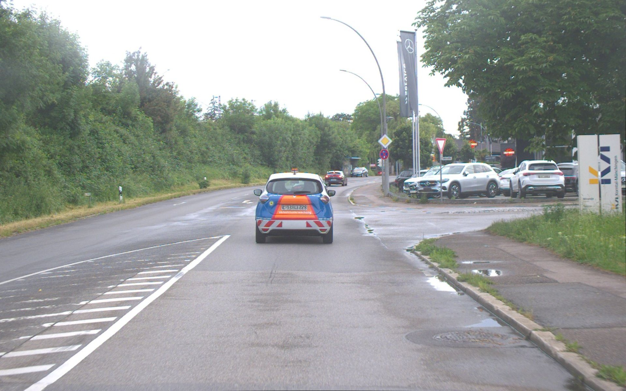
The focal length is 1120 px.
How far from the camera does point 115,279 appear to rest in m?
16.0

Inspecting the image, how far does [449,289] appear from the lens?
576 inches

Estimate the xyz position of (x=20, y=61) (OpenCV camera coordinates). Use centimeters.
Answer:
(-1088, -483, 4188)

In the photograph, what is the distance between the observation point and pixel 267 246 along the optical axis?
74.9 feet

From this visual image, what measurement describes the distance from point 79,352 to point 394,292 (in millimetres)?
5556

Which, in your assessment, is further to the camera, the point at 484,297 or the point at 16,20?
the point at 16,20

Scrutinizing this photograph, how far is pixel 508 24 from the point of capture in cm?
2646

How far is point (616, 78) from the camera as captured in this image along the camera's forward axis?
2563 centimetres

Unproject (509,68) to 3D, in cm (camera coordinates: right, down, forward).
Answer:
(467, -287, 2632)

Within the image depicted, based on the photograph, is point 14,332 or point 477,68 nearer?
point 14,332

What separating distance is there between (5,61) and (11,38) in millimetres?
1257

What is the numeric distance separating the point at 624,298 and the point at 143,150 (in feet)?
199

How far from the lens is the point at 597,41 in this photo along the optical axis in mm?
27393

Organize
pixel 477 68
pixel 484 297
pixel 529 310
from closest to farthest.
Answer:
1. pixel 529 310
2. pixel 484 297
3. pixel 477 68

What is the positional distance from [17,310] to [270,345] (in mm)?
3990

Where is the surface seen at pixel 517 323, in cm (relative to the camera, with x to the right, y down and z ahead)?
(206, 131, 1117)

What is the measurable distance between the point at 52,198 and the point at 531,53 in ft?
81.0

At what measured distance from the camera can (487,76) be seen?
26.1 m

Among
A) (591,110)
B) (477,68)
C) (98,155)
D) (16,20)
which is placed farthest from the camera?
(98,155)

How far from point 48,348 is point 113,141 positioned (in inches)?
2159

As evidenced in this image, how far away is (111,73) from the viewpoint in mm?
67897

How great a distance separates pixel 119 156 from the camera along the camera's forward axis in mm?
64594
